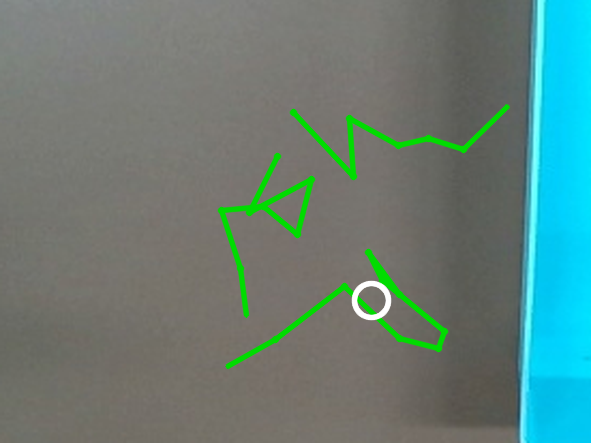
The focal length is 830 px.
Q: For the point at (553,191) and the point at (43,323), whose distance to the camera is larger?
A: The point at (43,323)
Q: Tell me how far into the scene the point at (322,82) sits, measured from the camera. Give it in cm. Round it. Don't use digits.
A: Fifty-seven centimetres
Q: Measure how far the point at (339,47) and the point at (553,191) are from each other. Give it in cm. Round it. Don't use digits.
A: Eighteen centimetres
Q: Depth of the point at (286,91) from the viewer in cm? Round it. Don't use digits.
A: Fifty-eight centimetres
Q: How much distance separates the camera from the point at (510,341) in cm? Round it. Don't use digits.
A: Fifty-nine centimetres
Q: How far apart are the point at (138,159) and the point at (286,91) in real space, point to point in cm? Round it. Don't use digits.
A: Twelve centimetres
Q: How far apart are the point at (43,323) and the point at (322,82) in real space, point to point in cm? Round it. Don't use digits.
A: Twenty-eight centimetres
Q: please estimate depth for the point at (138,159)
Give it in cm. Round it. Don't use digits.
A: Sixty centimetres
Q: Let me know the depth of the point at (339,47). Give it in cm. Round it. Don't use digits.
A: Fifty-six centimetres
